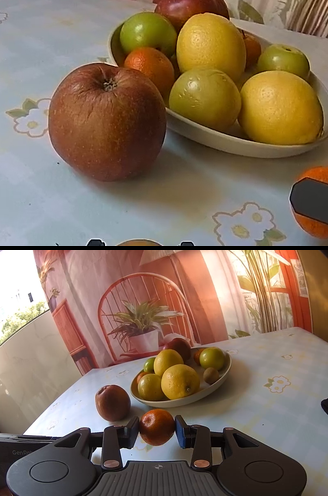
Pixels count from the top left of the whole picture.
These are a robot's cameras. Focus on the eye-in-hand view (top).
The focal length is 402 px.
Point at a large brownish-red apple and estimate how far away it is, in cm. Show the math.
Location: (108, 123)
Edges: (48, 110), (164, 137)
Size in pixels = √((164 - 48)² + (137 - 110)²) = 119 px
Actual size ≈ 6.3 cm
Depth = focal length · actual size / size in pixels = 402 · 6.3 / 119 = 21.3 cm
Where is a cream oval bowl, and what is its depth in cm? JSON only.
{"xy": [253, 146], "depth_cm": 24.4}
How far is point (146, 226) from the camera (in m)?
0.210
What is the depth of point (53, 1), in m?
0.407
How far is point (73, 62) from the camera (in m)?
0.316
